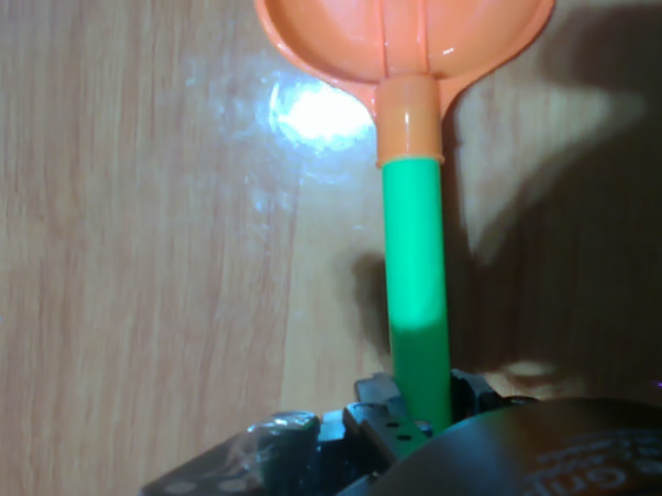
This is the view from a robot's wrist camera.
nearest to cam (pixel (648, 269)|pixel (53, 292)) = Pixel (648, 269).
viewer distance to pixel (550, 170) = 10 inches.
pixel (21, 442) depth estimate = 12 inches.
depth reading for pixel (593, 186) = 10 inches.
